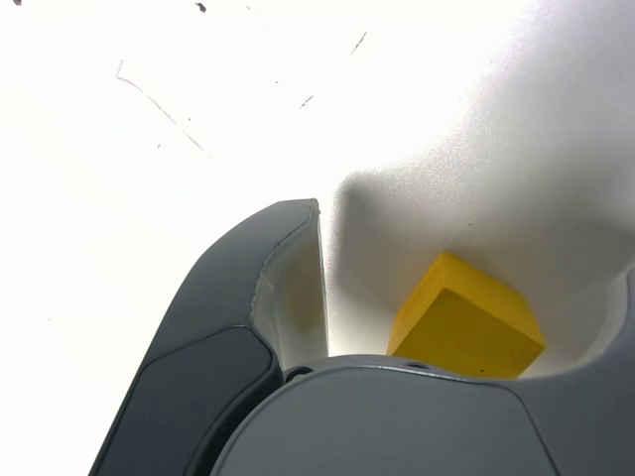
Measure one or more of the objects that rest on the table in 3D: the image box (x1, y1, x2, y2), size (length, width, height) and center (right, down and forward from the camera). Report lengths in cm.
yellow cube: [387, 252, 546, 378]; [4.1, 3.5, 4.0]; [5.7, 3.2, 15.4] cm

